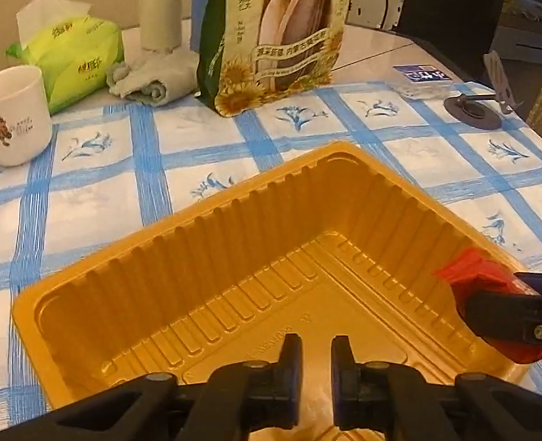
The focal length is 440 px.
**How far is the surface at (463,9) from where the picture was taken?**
35.4 inches.

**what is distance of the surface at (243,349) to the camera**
11.0 inches.

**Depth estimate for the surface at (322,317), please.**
11.8 inches.

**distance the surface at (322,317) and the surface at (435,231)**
4.0 inches.

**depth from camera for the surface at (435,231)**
11.6 inches.

